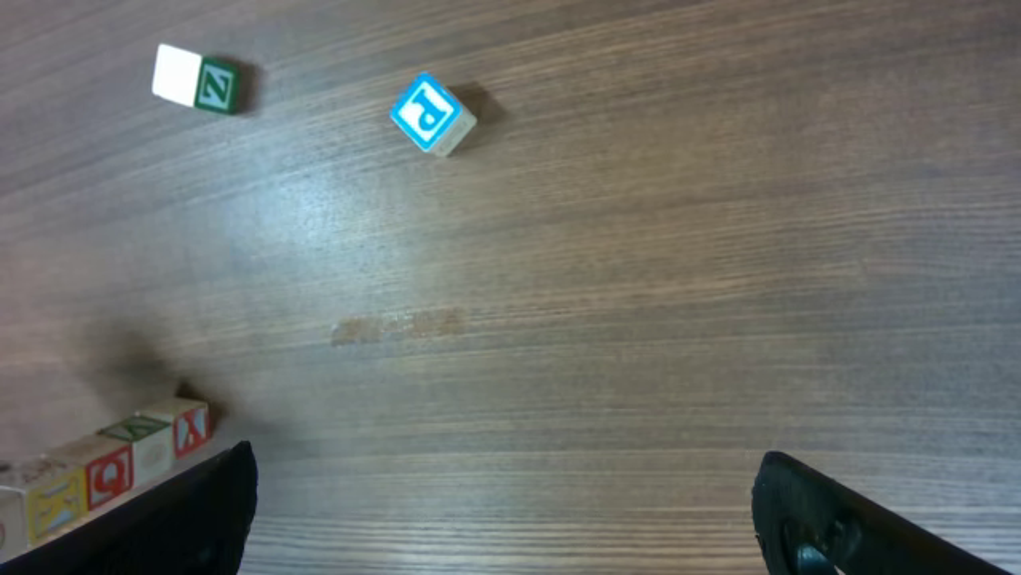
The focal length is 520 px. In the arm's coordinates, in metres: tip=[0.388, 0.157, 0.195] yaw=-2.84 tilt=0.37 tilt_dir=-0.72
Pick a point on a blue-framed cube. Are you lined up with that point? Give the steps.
Blue-framed cube: pixel (434, 118)
Spot straight below the gripper: (581, 308)
Gap right in the image: about -0.074 m
Gap up in the image: about 0.102 m
Image right, in the arm's axes = (cos(yaw), sin(yaw)) = (cos(-2.84), sin(-2.84)) = (-0.955, -0.297)
Image up, in the arm's axes = (-sin(yaw), cos(yaw)) = (0.297, -0.955)
Move = gap right * image right + gap up * image up = -0.074 * (-0.955, -0.297) + 0.102 * (0.297, -0.955) = (0.101, -0.075) m
Target = tip + move = (0.388, 0.157) + (0.101, -0.075) = (0.489, 0.082) m
Length of the move = sqrt(0.101^2 + (-0.075)^2) = 0.126 m
Lined up (within 0.02 m)? 0.126 >= 0.02, so no
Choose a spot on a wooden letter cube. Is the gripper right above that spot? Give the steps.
Wooden letter cube: pixel (182, 412)
Spot straight below the gripper: (581, 308)
Gap right in the image: about -0.262 m
Gap up in the image: about -0.077 m
Image right, in the arm's axes = (cos(yaw), sin(yaw)) = (cos(-2.84), sin(-2.84)) = (-0.955, -0.297)
Image up, in the arm's axes = (-sin(yaw), cos(yaw)) = (0.297, -0.955)
Move = gap right * image right + gap up * image up = -0.262 * (-0.955, -0.297) + (-0.077) * (0.297, -0.955) = (0.227, 0.151) m
Target = tip + move = (0.388, 0.157) + (0.227, 0.151) = (0.615, 0.308) m
Length of the move = sqrt(0.227^2 + 0.151^2) = 0.273 m
Lined up (within 0.02 m)? 0.273 >= 0.02, so no
